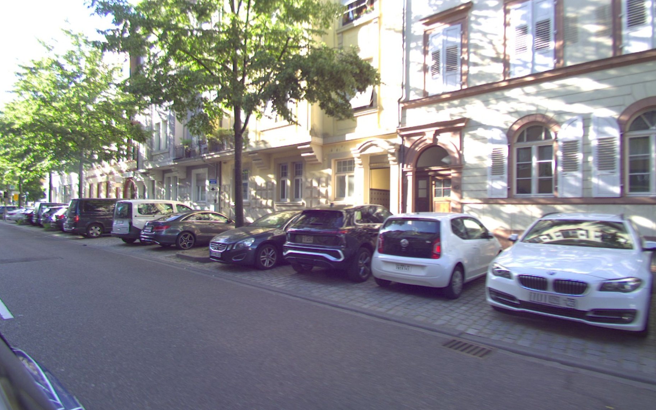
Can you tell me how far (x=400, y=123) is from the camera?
1330 centimetres

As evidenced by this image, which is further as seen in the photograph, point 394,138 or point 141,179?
point 141,179

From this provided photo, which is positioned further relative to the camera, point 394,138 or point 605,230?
point 394,138

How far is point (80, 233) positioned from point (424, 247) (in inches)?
698

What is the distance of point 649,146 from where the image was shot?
9.28m

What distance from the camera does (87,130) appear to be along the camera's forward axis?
21.1m

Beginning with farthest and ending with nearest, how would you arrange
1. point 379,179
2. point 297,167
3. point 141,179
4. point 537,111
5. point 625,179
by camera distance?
point 141,179, point 297,167, point 379,179, point 537,111, point 625,179

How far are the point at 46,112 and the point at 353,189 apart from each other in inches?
818

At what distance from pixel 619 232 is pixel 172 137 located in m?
24.2

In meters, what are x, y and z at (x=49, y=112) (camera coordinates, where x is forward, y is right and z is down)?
(22.67, -17.69, -5.74)

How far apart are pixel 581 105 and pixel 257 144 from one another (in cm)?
1315

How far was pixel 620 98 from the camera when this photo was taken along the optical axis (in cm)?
908

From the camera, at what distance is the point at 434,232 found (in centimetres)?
615

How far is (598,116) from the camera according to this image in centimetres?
934

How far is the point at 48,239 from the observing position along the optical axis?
17837mm

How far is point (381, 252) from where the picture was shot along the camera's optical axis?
6670 millimetres

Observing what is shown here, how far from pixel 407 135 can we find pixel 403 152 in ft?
1.99

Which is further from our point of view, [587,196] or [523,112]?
[523,112]

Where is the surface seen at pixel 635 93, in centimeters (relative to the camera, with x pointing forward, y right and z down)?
(887, 770, -270)

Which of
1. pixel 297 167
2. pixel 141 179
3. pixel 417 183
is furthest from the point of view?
pixel 141 179

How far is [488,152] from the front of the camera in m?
11.1

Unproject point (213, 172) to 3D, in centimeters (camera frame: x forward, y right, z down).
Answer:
(2209, -707, -193)

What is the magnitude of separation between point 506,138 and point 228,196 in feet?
49.7
